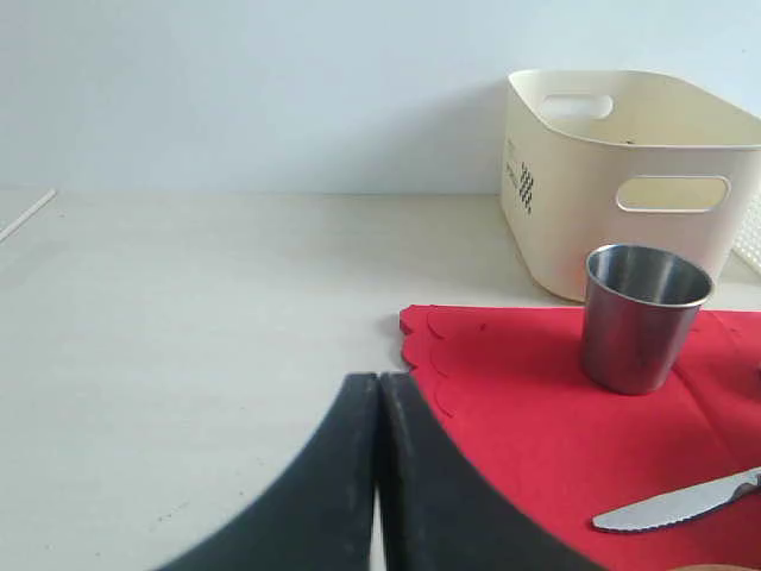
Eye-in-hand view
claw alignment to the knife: Right: 15.7 centimetres, then down: 16.0 centimetres.
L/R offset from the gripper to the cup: Right: 15.8 centimetres.
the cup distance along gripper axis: 22.3 centimetres.
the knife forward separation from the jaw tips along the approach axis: 14.8 centimetres.
